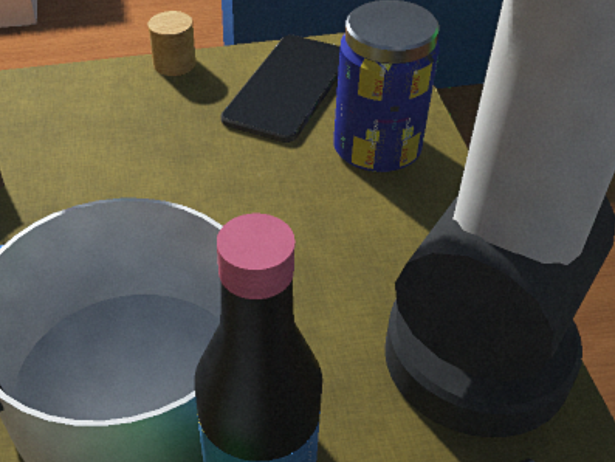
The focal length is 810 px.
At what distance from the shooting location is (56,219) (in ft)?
1.666

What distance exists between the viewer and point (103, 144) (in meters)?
0.704

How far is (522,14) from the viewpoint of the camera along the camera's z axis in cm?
35.2

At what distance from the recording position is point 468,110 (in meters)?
1.929

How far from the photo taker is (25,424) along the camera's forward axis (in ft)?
1.370

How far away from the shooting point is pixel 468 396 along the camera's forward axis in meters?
0.495

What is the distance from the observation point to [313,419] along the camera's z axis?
0.371 m
